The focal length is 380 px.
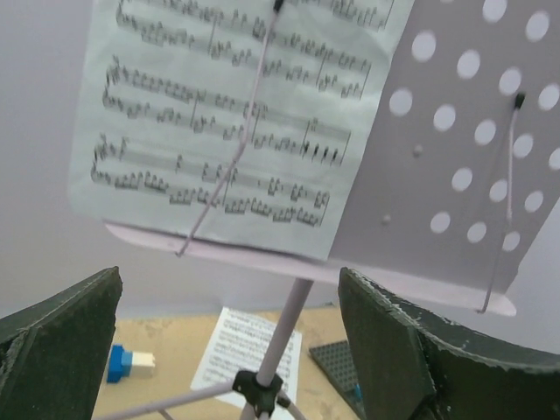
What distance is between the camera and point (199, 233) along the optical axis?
287 millimetres

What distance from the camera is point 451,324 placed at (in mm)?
92

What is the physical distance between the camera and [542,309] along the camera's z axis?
757 mm

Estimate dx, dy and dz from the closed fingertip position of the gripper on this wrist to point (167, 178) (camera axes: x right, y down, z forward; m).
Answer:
(-0.062, -0.049, 0.122)

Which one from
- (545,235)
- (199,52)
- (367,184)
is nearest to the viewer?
(199,52)

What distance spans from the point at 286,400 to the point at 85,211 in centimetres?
34.2

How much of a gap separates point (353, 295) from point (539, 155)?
317 millimetres

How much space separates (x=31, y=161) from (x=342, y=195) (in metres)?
0.576

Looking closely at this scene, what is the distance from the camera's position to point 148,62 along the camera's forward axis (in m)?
0.243

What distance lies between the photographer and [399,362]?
0.093 m

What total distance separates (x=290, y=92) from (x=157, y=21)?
10.3 centimetres

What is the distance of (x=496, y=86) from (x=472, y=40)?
0.149 feet

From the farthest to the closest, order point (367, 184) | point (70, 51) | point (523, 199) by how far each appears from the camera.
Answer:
1. point (70, 51)
2. point (523, 199)
3. point (367, 184)

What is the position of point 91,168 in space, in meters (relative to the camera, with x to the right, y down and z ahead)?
(-0.131, -0.029, 0.250)

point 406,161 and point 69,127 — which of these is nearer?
point 406,161

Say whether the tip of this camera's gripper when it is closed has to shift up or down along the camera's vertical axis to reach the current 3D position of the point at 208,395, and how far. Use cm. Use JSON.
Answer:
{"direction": "down", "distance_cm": 21.5}

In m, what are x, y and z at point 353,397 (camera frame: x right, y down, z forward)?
(0.154, 0.401, 0.809)

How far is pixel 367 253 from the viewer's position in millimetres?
344

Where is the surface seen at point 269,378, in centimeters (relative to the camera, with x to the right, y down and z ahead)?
(-1.3, 19.8, 43.9)

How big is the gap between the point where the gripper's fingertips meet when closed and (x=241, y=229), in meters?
0.151

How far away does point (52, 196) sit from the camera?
657mm

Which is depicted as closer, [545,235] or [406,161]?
[406,161]

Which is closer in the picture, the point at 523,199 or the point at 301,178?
the point at 301,178

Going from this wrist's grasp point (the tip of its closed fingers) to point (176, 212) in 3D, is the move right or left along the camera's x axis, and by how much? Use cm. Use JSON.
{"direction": "left", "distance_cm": 5.8}

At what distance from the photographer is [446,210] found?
354 millimetres

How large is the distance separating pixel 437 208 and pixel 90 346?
315mm

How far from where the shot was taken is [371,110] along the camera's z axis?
29.5cm
